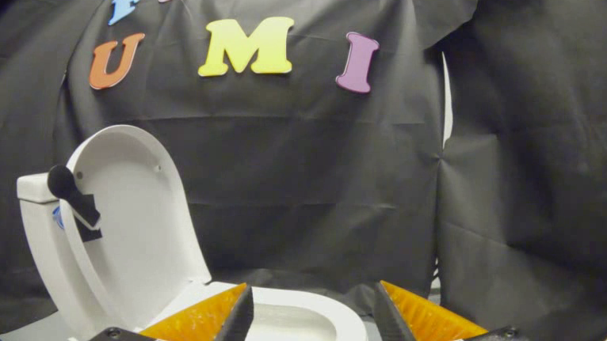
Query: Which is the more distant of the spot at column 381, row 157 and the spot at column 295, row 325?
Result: the spot at column 381, row 157
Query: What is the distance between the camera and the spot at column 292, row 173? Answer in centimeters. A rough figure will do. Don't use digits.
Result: one hundred six centimetres
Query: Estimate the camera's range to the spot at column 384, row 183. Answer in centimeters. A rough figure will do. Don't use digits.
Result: one hundred four centimetres
